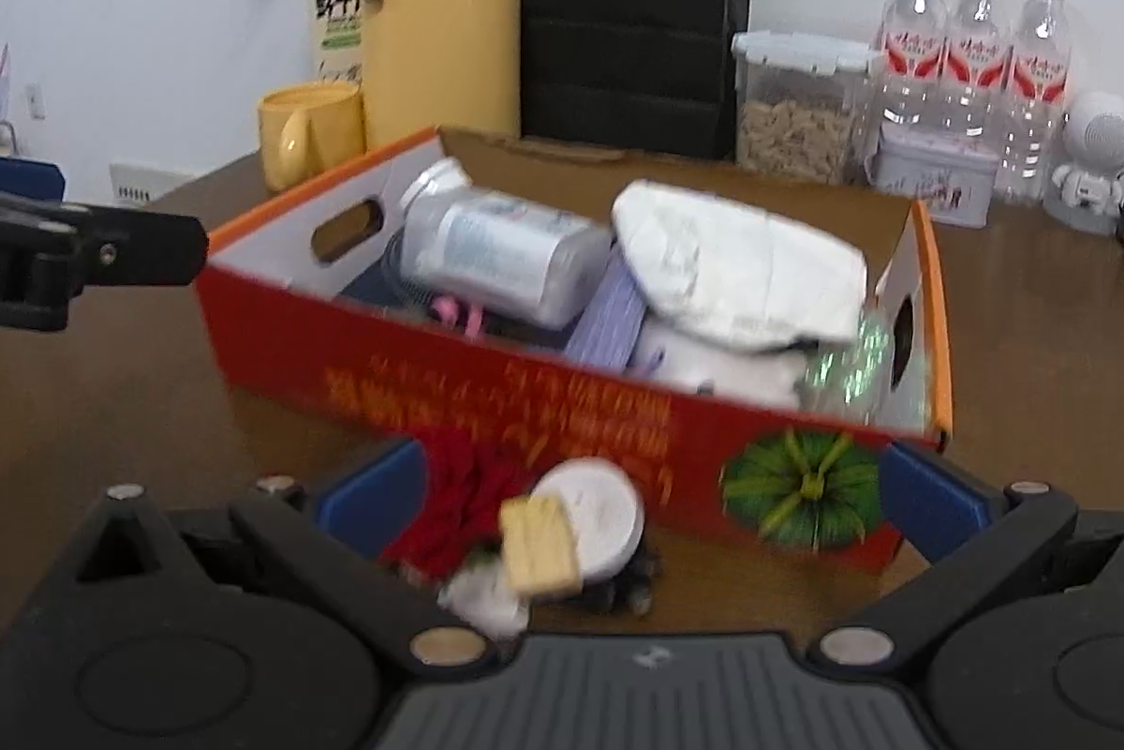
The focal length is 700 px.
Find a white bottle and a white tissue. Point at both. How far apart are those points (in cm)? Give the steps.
White bottle: pixel (973, 72), depth ≈ 57.1 cm
White tissue: pixel (739, 275), depth ≈ 27.9 cm
Difference across the image ≈ 31.7 cm
Depth difference = 57.1 - 27.9 = 29.2 cm
Straight-line distance = sqrt(difference across the image^2 + depth difference^2) = sqrt(31.7^2 + 29.2^2) = 43.1 cm
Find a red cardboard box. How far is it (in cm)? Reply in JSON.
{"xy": [713, 466], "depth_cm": 22.4}
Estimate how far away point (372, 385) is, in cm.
26.1
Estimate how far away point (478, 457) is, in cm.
22.3
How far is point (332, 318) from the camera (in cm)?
25.0
